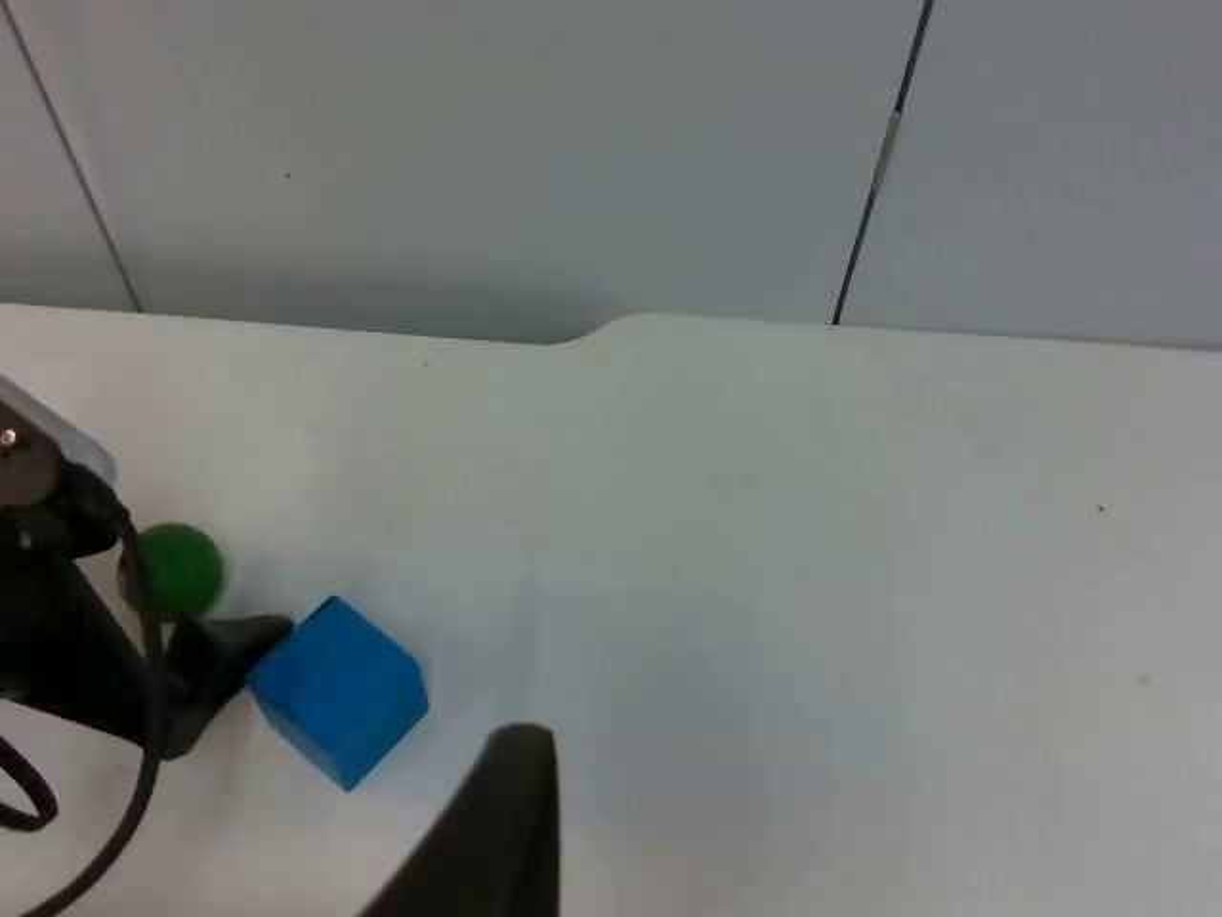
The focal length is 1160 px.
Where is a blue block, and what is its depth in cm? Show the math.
Location: (337, 686)
Opposite edges: (289, 638), (394, 743)
Span in the image = √((394 − 289)² + (743 − 638)²) = 148 px
Physical span ≈ 6.3 cm
Distance = focal length × physical span ÷ span in the image = 1160 × 6.3 ÷ 148 = 49.4 cm
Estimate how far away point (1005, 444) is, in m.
0.616
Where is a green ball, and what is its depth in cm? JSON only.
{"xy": [184, 562], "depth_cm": 51.6}
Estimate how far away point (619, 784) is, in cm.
50.0
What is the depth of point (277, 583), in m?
0.556
